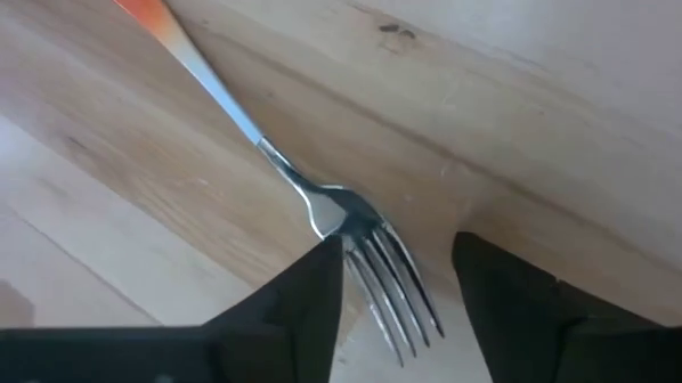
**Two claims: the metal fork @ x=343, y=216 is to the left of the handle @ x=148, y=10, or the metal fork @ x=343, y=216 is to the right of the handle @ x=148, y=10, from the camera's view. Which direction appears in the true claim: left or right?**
right

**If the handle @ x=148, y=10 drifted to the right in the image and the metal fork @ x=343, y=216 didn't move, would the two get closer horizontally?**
yes

